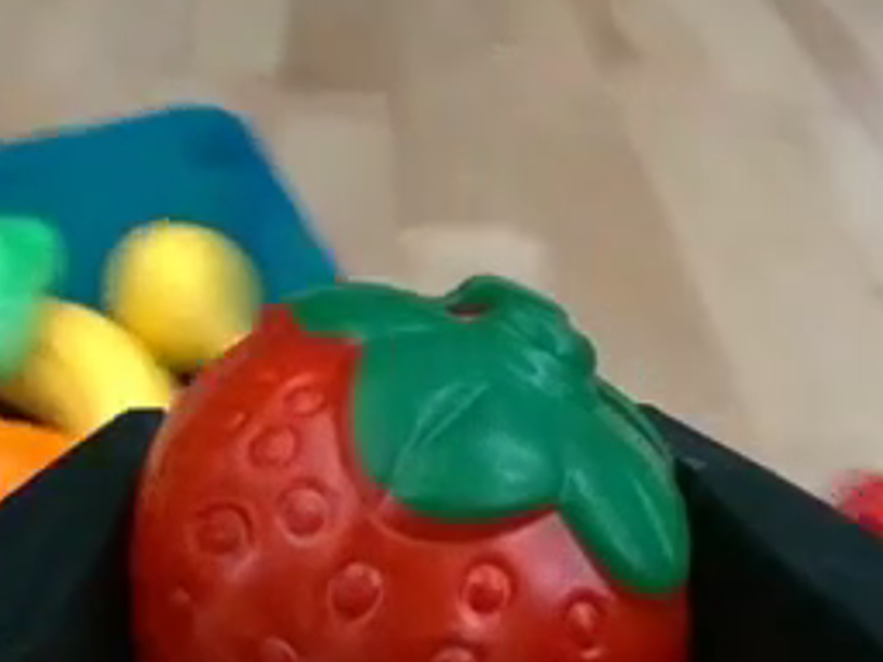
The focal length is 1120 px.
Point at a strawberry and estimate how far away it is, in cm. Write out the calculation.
Pixel: (412, 515)
Endpoints: (136, 586), (684, 574)
Apparent span = √((684 − 136)² + (586 − 574)²) = 548 px
True span ≈ 3.8 cm
Depth = focal length × true span ÷ apparent span = 1120 × 3.8 ÷ 548 = 7.8 cm
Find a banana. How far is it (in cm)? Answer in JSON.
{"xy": [91, 377], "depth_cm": 29.1}
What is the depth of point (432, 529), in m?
0.072
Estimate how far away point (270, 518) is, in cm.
7.3
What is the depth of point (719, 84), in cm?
47.3
